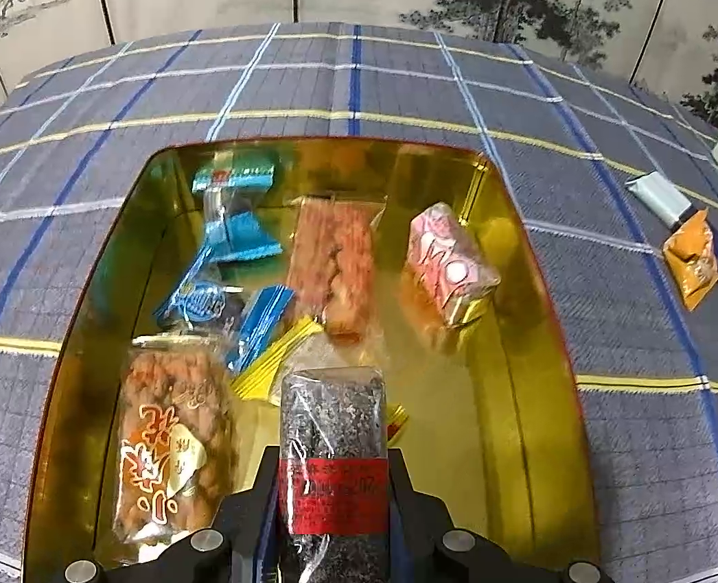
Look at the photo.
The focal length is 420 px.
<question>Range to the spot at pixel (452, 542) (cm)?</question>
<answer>6.9 cm.</answer>
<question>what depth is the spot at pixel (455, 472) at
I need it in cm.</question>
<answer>15.6 cm.</answer>
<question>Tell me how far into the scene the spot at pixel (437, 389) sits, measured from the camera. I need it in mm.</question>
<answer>178 mm.</answer>
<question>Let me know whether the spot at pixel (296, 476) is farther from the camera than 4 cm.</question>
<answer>Yes.</answer>
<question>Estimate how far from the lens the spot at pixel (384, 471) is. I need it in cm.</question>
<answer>8.9 cm.</answer>
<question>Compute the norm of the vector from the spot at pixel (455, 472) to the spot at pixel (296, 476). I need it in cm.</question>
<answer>9.3 cm.</answer>
